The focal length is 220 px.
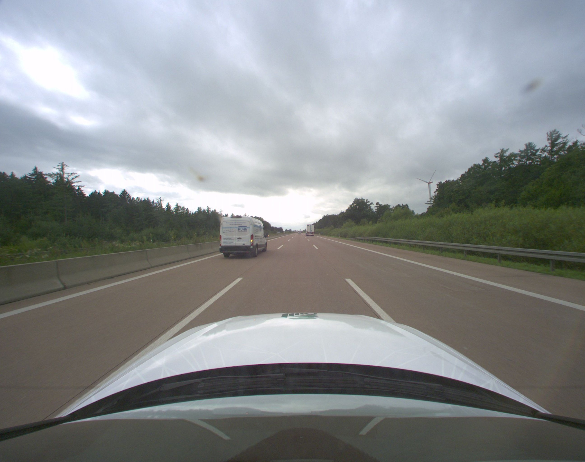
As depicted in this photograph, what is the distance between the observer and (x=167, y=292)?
563 cm

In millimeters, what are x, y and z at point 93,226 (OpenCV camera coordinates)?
(-44763, -676, 48196)

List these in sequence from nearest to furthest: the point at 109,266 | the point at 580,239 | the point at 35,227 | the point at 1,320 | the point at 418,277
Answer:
the point at 1,320
the point at 418,277
the point at 109,266
the point at 580,239
the point at 35,227

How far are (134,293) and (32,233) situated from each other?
53.4m

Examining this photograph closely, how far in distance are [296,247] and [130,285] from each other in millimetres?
15211

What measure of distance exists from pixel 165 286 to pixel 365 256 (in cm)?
1030

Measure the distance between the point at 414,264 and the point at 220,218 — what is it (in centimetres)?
905

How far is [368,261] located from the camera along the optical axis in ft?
36.2

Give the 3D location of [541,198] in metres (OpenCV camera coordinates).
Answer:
(43.02, -5.47, 38.49)

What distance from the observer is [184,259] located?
12.4 metres

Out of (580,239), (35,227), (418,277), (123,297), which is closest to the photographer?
(123,297)

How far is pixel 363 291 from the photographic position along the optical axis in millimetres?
5544

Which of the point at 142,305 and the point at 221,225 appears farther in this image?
the point at 221,225

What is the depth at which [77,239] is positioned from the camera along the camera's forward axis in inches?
1562

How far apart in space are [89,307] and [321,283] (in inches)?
214

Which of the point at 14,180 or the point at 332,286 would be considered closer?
the point at 332,286

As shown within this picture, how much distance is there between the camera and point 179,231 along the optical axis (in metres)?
79.6

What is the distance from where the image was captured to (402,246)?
20834 mm

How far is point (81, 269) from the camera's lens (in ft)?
22.2

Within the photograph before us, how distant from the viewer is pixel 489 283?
6.11m

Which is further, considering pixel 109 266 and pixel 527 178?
pixel 527 178

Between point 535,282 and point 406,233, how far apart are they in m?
19.1

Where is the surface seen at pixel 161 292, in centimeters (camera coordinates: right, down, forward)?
(-350, 160, 568)
